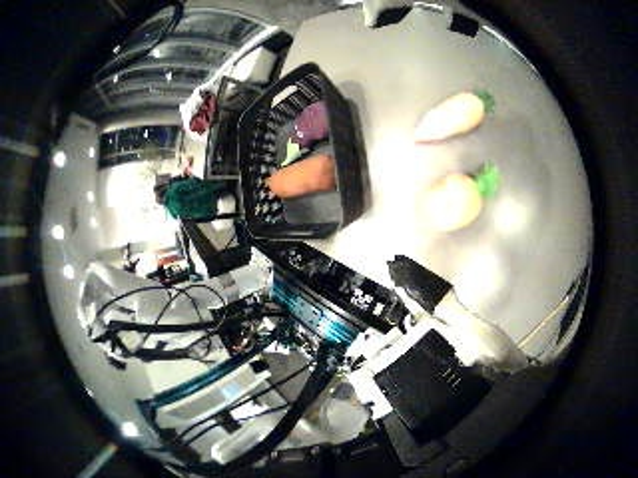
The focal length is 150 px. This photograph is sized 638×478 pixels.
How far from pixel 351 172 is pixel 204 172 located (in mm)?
1406

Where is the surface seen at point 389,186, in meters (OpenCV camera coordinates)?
(0.156, -0.105, 0.292)

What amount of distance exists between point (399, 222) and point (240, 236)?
1.54 m

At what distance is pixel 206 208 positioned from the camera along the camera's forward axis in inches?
64.20

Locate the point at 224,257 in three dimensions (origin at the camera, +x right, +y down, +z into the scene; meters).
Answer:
(-0.445, 0.110, 0.650)

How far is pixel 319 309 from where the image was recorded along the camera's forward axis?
40.8 cm

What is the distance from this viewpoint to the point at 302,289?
1.446 ft

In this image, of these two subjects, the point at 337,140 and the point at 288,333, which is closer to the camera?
the point at 337,140

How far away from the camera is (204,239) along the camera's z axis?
0.79 m

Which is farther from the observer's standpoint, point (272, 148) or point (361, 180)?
point (272, 148)

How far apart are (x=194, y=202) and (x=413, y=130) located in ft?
6.95

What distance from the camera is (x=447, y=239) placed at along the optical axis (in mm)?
239

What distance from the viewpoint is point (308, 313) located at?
43.4 centimetres

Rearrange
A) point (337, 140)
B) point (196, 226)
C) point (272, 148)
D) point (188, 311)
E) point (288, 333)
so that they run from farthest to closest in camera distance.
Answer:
point (196, 226)
point (288, 333)
point (272, 148)
point (188, 311)
point (337, 140)

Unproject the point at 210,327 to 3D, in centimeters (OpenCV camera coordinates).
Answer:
(-25.4, 22.2, 27.2)

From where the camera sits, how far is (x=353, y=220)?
0.28 meters

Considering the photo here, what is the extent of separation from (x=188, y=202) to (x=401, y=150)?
2079 millimetres

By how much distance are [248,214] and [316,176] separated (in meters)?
0.22

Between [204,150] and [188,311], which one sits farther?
[204,150]

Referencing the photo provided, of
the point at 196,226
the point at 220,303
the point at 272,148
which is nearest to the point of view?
the point at 220,303

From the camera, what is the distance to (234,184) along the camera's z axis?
2050 millimetres

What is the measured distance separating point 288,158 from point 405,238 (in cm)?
36.7

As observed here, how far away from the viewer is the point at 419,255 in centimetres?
28.0
